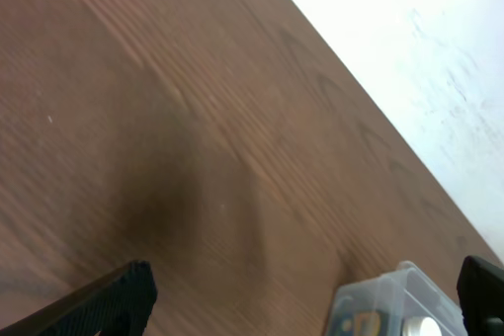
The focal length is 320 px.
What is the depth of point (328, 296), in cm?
36.7
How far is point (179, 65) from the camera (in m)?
0.35
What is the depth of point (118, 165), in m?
0.27
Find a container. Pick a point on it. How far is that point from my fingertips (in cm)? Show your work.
Where the fingertips would meet: pixel (296, 275), depth ≈ 9.5 cm
Container: pixel (380, 300), depth ≈ 31.4 cm
Forward = object depth - fingertip depth = 31.4 - 9.5 = 21.9 cm
Right of the fingertips ≈ 8.1 cm
Down from the fingertips ≈ 10.3 cm
Straight-line distance = √(forward² + right² + down²) = √(21.9² + 8.1² + 10.3²) = 25.5 cm
